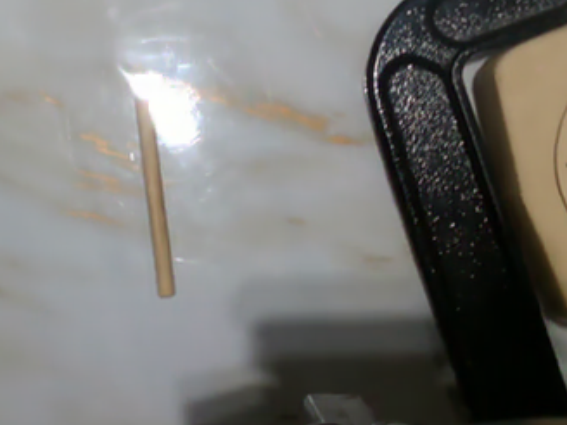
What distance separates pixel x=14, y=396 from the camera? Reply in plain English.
Pixel x=14, y=396 is at a depth of 15.4 in.
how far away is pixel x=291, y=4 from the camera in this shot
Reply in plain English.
Judging by eye, pixel x=291, y=4 is 15.8 in from the camera.
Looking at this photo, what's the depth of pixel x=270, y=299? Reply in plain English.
Pixel x=270, y=299 sits 15.9 in from the camera.
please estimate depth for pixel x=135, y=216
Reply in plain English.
In this image, the depth of pixel x=135, y=216 is roughly 15.6 in.
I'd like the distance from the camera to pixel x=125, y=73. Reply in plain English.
Pixel x=125, y=73 is at a depth of 15.5 in.
